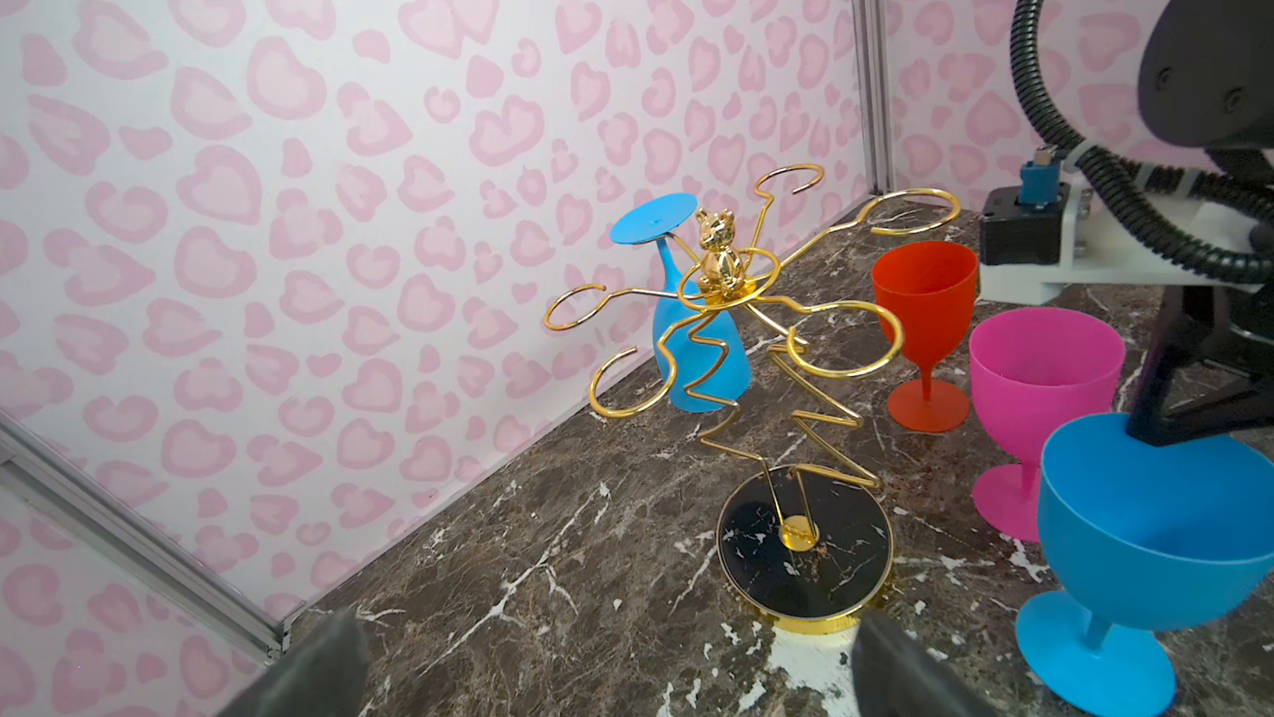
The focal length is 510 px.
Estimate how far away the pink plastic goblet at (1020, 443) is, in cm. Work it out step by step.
True size ≈ 18.5 cm
Edges: (997, 528), (1059, 308)
Size in the image = √((1059 - 997)² + (528 - 308)²) = 229 px
Depth = focal length · true size / size in the image = 510 · 18.5 / 229 = 41.2 cm
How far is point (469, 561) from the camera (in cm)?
63.5
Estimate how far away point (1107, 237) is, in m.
0.224
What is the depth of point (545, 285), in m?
0.728
